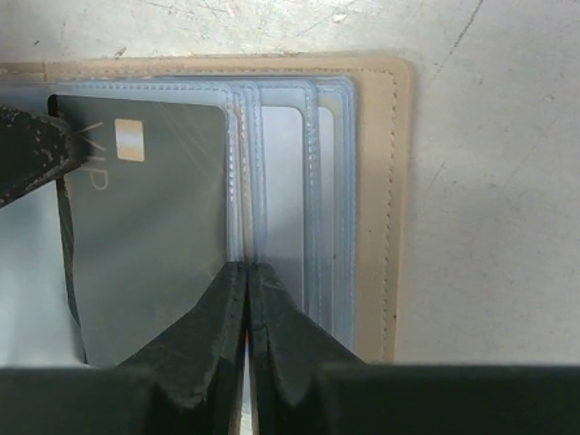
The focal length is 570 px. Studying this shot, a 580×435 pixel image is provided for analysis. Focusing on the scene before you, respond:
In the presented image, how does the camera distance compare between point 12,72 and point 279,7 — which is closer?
point 279,7

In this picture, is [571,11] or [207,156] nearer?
[571,11]

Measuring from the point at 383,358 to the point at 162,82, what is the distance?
0.098 meters

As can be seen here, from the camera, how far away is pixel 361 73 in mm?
140

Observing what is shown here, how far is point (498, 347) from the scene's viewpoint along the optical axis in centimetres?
15.6

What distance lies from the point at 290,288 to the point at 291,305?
0.046 metres

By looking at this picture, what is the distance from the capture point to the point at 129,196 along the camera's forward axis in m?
0.156

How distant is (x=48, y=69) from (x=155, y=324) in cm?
8.1

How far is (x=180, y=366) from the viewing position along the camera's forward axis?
0.257 ft

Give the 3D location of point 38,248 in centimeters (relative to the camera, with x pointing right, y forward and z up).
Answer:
(-7.8, 17.1, -0.9)

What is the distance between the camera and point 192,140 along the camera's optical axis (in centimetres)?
14.6

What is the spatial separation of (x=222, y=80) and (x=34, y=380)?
0.122 meters

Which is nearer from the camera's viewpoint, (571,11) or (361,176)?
(571,11)

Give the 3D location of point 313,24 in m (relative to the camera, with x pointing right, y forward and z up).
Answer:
(0.006, 0.138, 0.048)

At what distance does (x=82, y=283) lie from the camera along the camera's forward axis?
0.170m

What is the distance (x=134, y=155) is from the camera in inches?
5.96

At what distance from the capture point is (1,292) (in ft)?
0.597

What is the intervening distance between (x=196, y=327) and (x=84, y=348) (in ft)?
0.330

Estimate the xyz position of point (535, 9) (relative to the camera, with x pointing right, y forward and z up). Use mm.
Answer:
(55, 128, 46)

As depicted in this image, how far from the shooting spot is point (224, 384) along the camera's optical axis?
0.070m

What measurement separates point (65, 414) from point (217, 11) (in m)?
0.129
